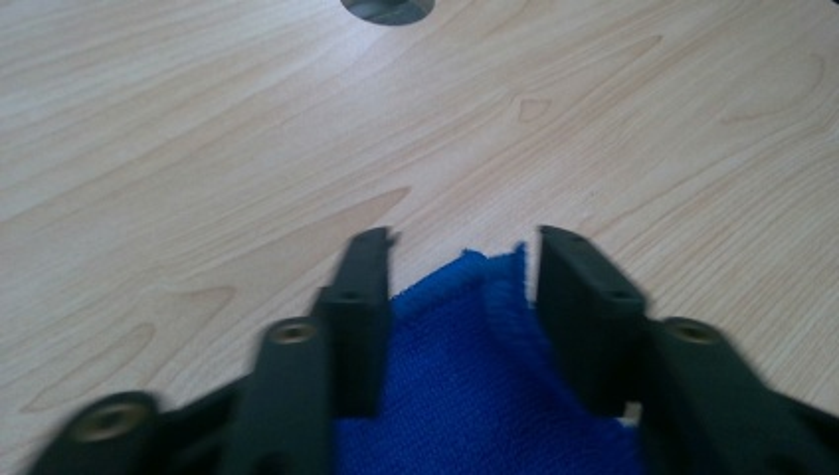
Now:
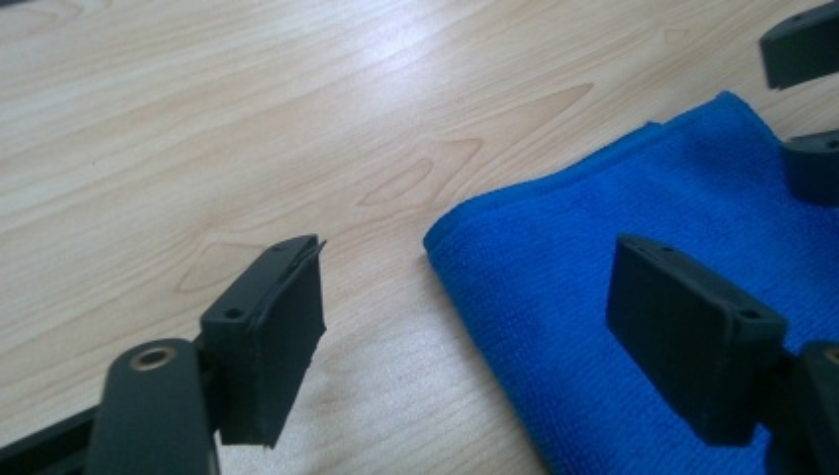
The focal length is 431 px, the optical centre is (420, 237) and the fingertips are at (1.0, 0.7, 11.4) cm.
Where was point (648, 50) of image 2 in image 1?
[494, 132]
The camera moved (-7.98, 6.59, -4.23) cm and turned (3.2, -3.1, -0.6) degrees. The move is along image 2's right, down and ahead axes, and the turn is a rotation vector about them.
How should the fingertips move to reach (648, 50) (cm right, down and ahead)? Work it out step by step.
Same point in image 1: (494, 132)
Lens distortion: small
Corrected for the turn = (494, 132) rotated by (-3.2, 3.1, 0.6) degrees = (518, 157)
Parallax in x = 518 − 648 = -130 px
Pixels from centre = 518 − 420 = 98 px
Depth = (focal length × move right − pixels from centre × move ahead) ÷ parallax = (431 × (-7.98) − 98 × (-4.23)) ÷ (-130) = (-3439.38 − (-414.54)) ÷ (-130) = -3024.84 ÷ (-130) = 23.3 cm
Right of the camera ≈ 12.5 cm
Down from the camera ≈ -10.2 cm
From the fingertips = (right, down, depth) − fingertips = (12.5, -10.2, 23.3) − (1.0, 0.7, 11.4) = (11.5, -10.9, 11.9) cm
Between the fingers? no
